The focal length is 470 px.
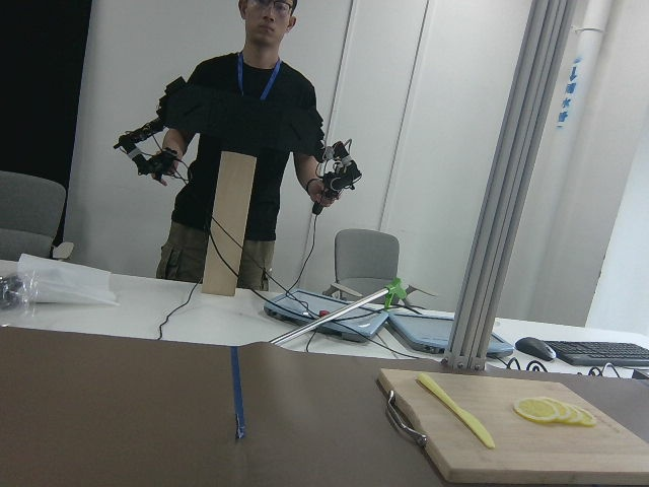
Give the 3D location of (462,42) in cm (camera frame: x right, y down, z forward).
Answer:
(79.9, -118.3, 273.1)

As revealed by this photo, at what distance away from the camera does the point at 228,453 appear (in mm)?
476

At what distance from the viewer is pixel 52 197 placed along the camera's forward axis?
2.075 meters

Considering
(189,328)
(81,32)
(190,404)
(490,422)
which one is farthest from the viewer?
(81,32)

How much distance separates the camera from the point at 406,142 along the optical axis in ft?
9.105

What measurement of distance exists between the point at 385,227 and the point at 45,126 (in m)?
1.844

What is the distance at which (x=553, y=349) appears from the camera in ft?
4.467

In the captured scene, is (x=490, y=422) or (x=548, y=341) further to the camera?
(x=548, y=341)

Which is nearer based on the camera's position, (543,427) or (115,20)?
(543,427)

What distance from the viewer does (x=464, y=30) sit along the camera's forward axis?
8.922 feet

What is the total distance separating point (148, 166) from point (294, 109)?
47.1 centimetres

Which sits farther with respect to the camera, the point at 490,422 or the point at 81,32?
the point at 81,32

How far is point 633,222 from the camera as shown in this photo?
2.465 metres

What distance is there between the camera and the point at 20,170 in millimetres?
2155

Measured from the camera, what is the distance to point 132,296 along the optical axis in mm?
1177

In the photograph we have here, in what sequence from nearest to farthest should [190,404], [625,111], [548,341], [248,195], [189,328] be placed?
[190,404] → [189,328] → [248,195] → [548,341] → [625,111]

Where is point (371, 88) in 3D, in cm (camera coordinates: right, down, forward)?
(26.3, -88.8, 266.2)

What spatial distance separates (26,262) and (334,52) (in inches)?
79.62

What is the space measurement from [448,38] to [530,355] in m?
2.057

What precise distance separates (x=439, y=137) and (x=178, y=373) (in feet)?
8.228

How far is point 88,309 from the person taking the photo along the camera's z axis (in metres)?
1.044

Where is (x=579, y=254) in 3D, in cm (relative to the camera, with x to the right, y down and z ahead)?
(140.3, 4.4, 259.9)

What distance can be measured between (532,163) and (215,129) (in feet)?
2.611
